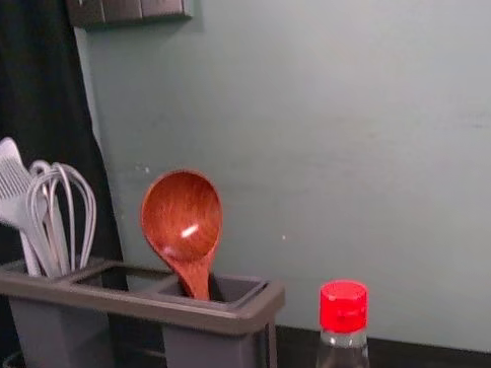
**Give me the width of the red cap at (343, 298), please.**
The red cap at (343, 298): about 0.027 m.

**Set the gripper width for the spoon at (181, 205): how wide is it?**
I'd put it at 0.055 m.

**Distance of the red cap at (343, 298) from the lens?**
It's roughly 0.228 m from the lens.

